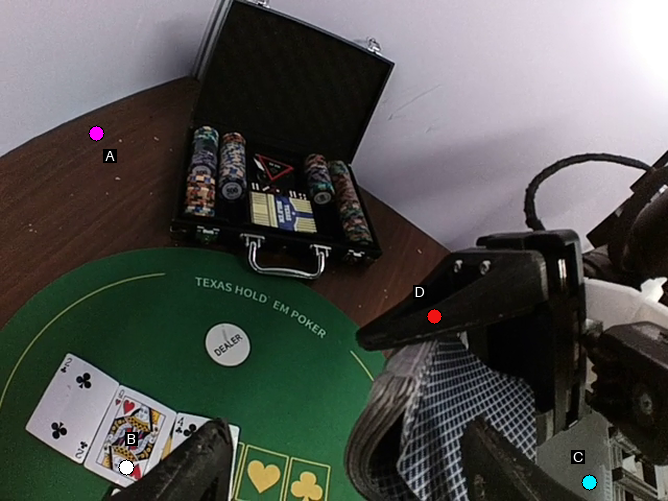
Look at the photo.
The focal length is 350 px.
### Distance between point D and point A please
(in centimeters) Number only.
54.2

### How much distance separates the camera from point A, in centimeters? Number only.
41.5

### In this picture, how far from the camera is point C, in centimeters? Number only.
46.9

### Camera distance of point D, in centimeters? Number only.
12.9

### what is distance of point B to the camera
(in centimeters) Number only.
21.8

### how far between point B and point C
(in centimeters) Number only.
74.4

